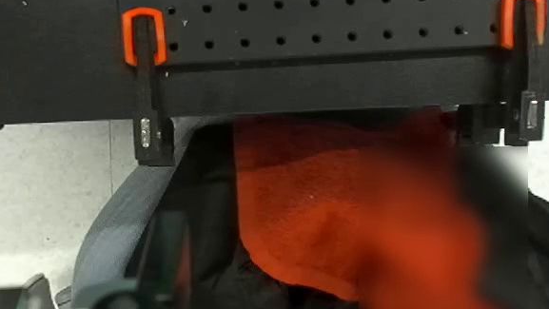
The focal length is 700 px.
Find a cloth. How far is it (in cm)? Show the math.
Pixel: (357, 227)
Endpoints: (281, 281), (472, 214)
Apparent size = √((472 - 281)² + (281 - 214)²) = 202 px
Real size ≈ 16.2 cm
Distance = focal length · real size / apparent size = 700 · 16.2 / 202 = 56.1 cm
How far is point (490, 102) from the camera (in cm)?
51.5
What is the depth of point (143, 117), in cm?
50.0
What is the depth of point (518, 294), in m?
0.510
